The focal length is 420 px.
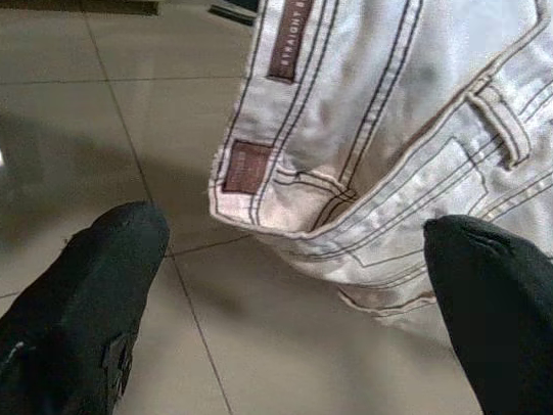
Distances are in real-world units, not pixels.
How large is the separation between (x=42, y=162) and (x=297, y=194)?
35.66 inches

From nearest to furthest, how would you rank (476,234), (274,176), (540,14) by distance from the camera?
1. (476,234)
2. (540,14)
3. (274,176)

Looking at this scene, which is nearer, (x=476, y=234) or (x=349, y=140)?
(x=476, y=234)

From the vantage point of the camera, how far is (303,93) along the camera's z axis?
0.214 meters

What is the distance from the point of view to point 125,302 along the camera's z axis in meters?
0.078

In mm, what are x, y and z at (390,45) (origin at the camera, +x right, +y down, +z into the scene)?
(54, -77, 199)

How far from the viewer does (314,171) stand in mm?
249

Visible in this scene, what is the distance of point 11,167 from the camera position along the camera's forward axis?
0.925m

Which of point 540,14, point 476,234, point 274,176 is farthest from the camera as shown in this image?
point 274,176

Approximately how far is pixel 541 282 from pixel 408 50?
0.515ft

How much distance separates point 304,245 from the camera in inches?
9.19

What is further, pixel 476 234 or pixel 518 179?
pixel 518 179

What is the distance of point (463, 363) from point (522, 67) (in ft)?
0.551

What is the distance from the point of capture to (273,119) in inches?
8.88

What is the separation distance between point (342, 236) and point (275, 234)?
4.3 cm

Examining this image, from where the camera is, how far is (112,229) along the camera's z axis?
8.0 centimetres

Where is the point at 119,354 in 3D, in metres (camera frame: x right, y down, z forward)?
(-0.029, 0.027, 0.076)

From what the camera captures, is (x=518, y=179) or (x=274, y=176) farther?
(x=274, y=176)

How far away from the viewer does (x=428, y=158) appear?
8.13 inches

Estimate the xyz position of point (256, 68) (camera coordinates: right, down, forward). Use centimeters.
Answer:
(-1.0, -7.0, 20.8)

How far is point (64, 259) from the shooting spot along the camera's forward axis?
0.071 m

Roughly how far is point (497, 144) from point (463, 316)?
143mm

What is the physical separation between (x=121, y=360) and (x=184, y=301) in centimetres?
84.0
